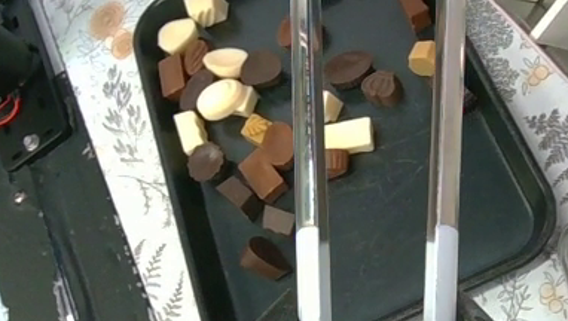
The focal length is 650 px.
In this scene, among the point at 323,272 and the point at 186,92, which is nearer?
the point at 323,272

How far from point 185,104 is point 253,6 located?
0.10 metres

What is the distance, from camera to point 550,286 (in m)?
0.36

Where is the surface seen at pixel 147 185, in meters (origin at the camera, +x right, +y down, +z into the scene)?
(-0.106, 0.021, 0.536)

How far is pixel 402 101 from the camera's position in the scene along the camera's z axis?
1.508ft

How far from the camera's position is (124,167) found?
554 mm

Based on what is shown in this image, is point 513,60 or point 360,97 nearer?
point 513,60

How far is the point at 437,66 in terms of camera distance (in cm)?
12.6

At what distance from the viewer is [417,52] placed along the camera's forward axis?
1.465 ft

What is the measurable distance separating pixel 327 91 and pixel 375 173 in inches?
3.02

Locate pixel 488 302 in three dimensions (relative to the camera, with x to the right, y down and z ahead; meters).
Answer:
(0.126, 0.087, 0.377)

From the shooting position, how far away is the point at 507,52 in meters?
0.44

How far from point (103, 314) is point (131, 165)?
122 millimetres

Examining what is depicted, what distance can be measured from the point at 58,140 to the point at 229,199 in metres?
0.19

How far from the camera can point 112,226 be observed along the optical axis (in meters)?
0.54

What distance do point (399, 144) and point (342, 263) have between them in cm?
9.2

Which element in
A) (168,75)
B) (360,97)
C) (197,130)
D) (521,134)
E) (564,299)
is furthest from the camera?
(168,75)

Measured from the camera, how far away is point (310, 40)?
127 millimetres

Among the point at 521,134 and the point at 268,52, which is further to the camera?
the point at 268,52

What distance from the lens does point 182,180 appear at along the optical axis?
0.50 metres

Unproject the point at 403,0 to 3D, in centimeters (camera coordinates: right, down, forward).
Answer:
(8.7, -11.5, 46.9)

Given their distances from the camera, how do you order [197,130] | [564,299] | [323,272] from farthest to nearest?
[197,130] → [564,299] → [323,272]

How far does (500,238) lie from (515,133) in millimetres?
67
